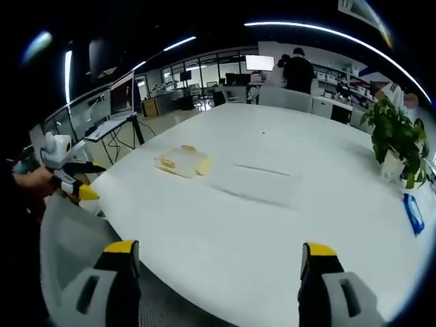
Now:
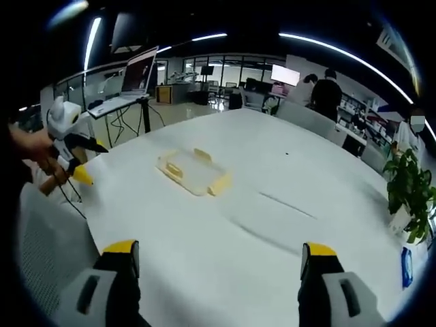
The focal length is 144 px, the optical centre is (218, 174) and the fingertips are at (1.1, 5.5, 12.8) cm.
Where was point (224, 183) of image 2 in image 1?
[209, 164]
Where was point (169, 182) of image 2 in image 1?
[165, 174]
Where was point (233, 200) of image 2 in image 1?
[217, 175]
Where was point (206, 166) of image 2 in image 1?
[192, 155]
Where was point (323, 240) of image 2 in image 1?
[310, 196]
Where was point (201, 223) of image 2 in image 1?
[194, 195]
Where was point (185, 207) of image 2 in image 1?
[180, 187]
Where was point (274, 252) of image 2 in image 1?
[260, 207]
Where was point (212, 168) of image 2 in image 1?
[197, 156]
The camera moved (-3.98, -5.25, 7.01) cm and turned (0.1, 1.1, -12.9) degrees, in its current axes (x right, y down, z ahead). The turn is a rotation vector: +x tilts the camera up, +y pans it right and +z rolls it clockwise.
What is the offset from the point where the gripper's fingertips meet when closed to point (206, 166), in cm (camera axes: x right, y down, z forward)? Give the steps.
Same point in image 1: (192, 155)
Lens distortion: small
With the camera's turn undone = (192, 155) rotated by (-0.1, -1.1, 12.9) degrees = (194, 150)
Disparity in y = 150 - 166 = -16 px
Pixels from centre = 150 - 174 = -24 px
Depth = (focal length * move down - pixels from centre * move ahead) / disparity = (144 * (-5.25) - (-24) * 7.01) / (-16) = (-756 - (-168.24)) / (-16) = -587.76 / (-16) = 36.7 cm
Right of the camera ≈ -3.3 cm
Down from the camera ≈ -2.1 cm
Offset = (right, down, depth) - fingertips = (-3.3, -2.1, 36.7) - (1.1, 5.5, 12.8) = (-4.4, -7.6, 23.9) cm
Is that point where the fingertips would close? no
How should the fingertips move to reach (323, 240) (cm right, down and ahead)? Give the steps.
Same point in image 1: (310, 196)
Lens distortion: too large to triangulate
Depth ≈ 21.7 cm
Right of the camera ≈ 21.9 cm
Down from the camera ≈ 13.7 cm
Offset = (right, down, depth) - fingertips = (21.9, 13.7, 21.7) - (1.1, 5.5, 12.8) = (20.8, 8.2, 8.9) cm
Is that point where the fingertips would close? no
